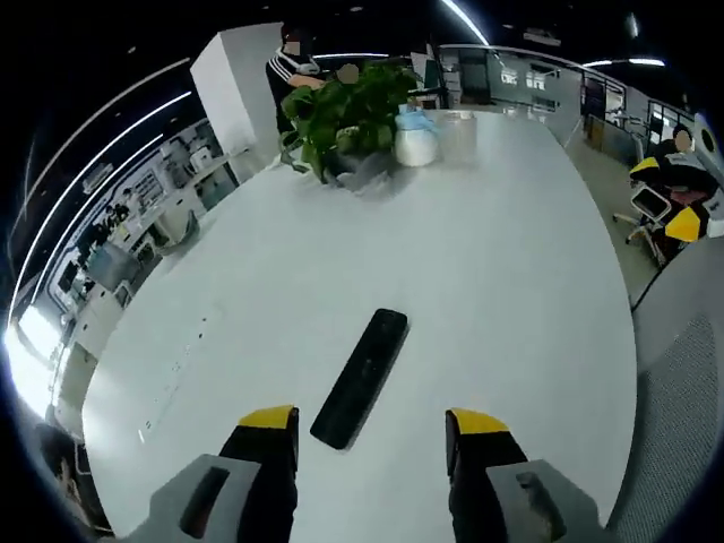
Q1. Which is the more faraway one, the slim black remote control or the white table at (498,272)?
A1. the white table

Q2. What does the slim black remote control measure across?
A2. 4.3 centimeters

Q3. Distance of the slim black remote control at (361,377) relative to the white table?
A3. 21.1 centimeters

